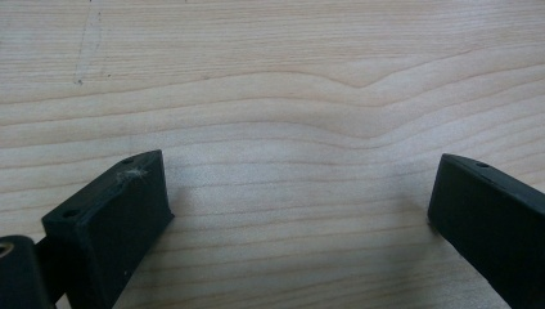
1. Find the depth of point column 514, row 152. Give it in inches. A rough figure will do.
approx. 4 in
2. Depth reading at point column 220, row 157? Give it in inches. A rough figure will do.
approx. 4 in
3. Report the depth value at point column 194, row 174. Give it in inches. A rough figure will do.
approx. 4 in
